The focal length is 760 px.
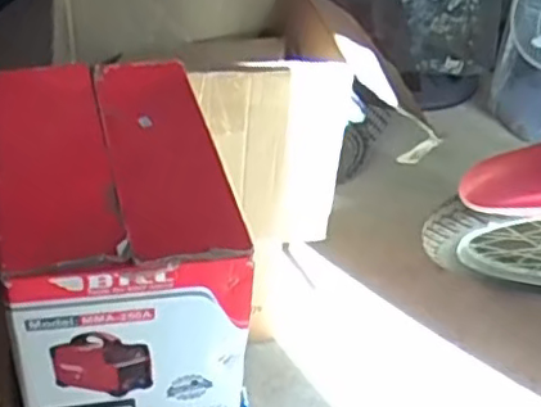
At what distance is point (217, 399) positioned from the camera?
2.694 feet

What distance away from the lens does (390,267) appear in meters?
1.607

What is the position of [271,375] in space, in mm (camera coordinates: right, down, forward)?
(2, 309, 1350)

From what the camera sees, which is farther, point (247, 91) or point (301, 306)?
point (301, 306)

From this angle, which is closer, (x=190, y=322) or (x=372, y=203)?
(x=190, y=322)

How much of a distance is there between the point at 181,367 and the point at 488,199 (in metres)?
0.502

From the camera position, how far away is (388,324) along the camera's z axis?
146.6cm

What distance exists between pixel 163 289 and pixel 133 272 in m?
0.034

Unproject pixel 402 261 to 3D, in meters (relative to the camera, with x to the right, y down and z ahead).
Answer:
(0.285, 0.125, 1.634)

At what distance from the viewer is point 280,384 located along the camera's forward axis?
1.293 m

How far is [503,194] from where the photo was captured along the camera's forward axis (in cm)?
102.1

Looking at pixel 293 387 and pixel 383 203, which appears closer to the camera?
pixel 293 387

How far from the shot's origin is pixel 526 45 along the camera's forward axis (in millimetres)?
1802

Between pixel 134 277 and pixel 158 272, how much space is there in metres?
0.022

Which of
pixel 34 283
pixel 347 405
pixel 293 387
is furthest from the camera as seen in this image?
pixel 347 405

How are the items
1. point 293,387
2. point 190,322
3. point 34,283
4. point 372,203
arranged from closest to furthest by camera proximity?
point 34,283
point 190,322
point 293,387
point 372,203

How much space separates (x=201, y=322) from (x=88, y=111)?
1.041 feet

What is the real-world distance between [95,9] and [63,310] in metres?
0.912

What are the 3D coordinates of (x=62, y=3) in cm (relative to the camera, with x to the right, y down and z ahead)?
(-37.3, -35.9, 135.3)

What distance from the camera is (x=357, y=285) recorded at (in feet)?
4.940

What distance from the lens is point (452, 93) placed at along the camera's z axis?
203.4cm

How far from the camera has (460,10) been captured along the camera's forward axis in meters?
1.923

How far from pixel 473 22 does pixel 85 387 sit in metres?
1.535
